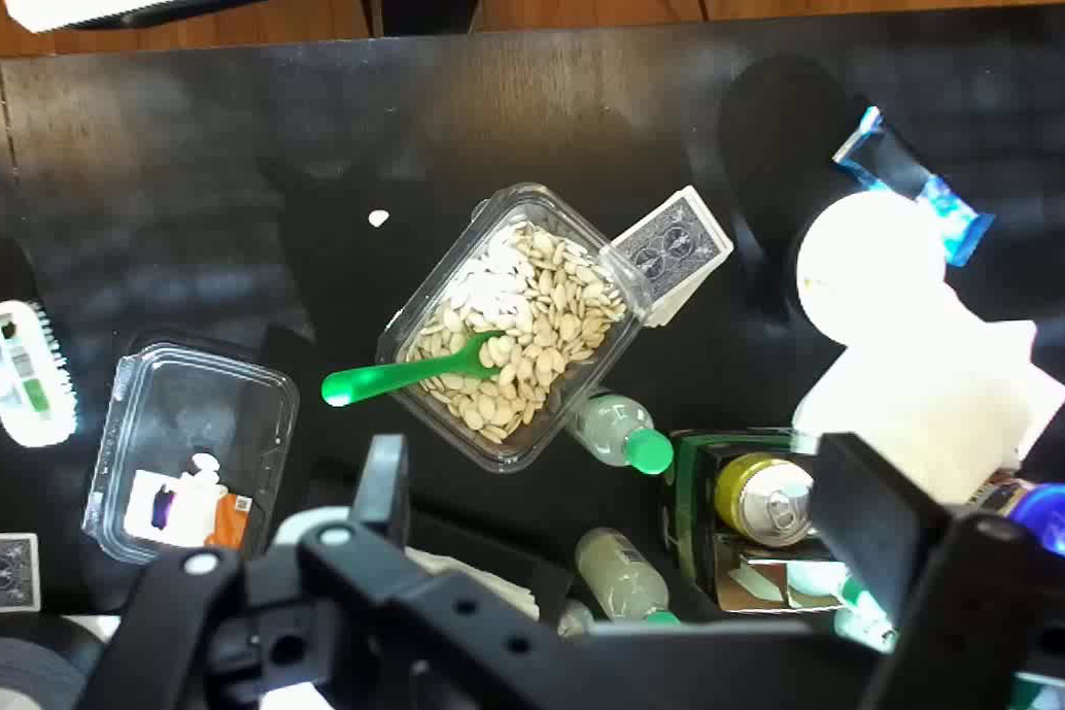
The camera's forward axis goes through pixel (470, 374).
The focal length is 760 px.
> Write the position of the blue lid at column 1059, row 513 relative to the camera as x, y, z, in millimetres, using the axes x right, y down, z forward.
454, 106, 585
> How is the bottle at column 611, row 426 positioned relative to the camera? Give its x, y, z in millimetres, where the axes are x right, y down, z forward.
102, 37, 556
